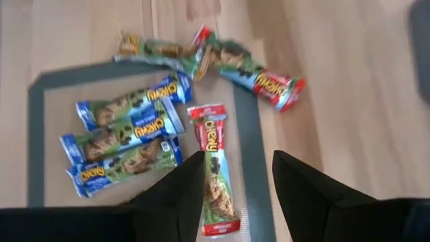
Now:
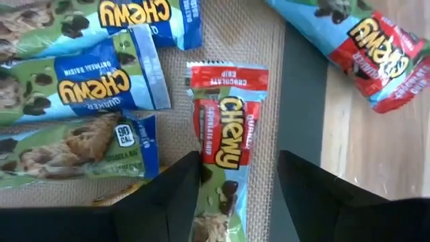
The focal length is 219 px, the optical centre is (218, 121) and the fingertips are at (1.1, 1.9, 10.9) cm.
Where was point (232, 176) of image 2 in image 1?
[215, 155]
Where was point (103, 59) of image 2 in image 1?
[151, 114]
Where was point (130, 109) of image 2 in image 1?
[165, 135]
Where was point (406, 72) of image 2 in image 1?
[287, 92]
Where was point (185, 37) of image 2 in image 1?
[185, 97]
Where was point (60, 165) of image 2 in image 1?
[140, 165]
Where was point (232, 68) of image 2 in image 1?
[208, 107]
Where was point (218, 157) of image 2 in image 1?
[207, 147]
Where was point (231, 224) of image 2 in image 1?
[219, 177]
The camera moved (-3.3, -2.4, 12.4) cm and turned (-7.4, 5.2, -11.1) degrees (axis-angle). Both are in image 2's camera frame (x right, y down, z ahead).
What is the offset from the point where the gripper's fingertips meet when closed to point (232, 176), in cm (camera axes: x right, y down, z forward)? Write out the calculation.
Same point in image 1: (215, 155)
Lens distortion: small
Corrected for the turn = (215, 155) rotated by (7.4, -5.2, 11.1) degrees = (192, 124)
Parallax in y = 124 - 176 = -52 px
Pixels from centre = 124 - 121 = 3 px
Depth = (focal length * move down - pixels from centre * move ahead) / parallax = (219 * (-2.4) - 3 * 12.4) / (-52) = (-525.6 - 37.2) / (-52) = -562.8 / (-52) = 10.8 cm
Right of the camera = (x - centre x) * depth / focal length = (232 - 218) * 10.8 / 219 = 0.7 cm
Down from the camera = (y - centre y) * depth / focal length = (176 - 121) * 10.8 / 219 = 2.7 cm
Offset = (right, down, depth) - fingertips = (0.7, 2.7, 10.8) - (1.1, 1.9, 10.9) = (-0.4, 0.8, -0.1) cm
Between the fingers? yes
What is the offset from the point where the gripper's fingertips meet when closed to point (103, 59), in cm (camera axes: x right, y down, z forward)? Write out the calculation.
Same point in image 1: (151, 114)
Lens distortion: small
Corrected for the turn = (151, 114) rotated by (7.4, -5.2, 11.1) degrees = (133, 69)
Parallax in x = 133 - 103 = 30 px
Pixels from centre = 133 - 218 = -85 px
Depth = (focal length * move right - pixels from centre * move ahead) / parallax = (219 * (-3.3) - (-85) * 12.4) / 30 = (-722.7 - (-1054)) / 30 = 331.3 / 30 = 11.0 cm
Right of the camera = (x - centre x) * depth / focal length = (103 - 218) * 11.0 / 219 = -5.8 cm
Down from the camera = (y - centre y) * depth / focal length = (59 - 121) * 11.0 / 219 = -3.1 cm
Offset = (right, down, depth) - fingertips = (-5.8, -3.1, 11.0) - (1.1, 1.9, 10.9) = (-6.9, -5.0, 0.1) cm
Between the fingers? no
